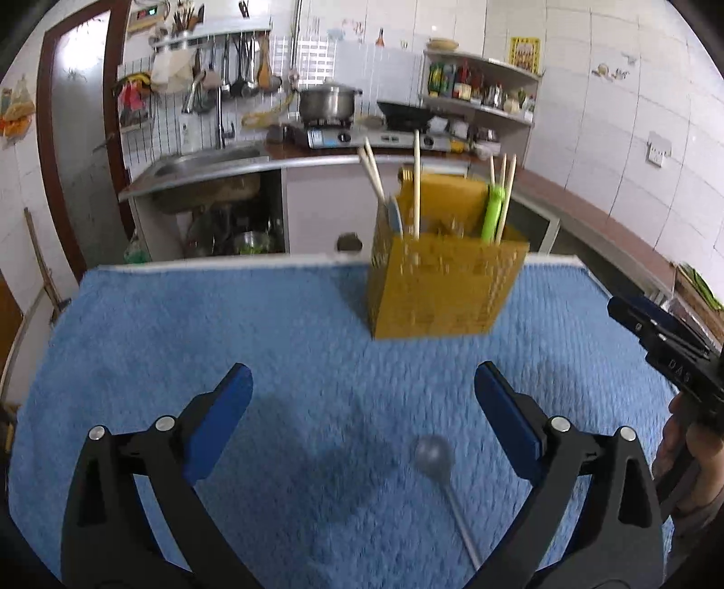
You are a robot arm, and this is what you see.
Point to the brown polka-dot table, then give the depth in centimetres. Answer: No brown polka-dot table in view.
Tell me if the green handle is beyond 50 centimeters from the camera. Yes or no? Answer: No.
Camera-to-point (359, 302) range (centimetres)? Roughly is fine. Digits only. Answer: 35
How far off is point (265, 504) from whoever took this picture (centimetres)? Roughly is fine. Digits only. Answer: 16
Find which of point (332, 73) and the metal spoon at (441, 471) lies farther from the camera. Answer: point (332, 73)
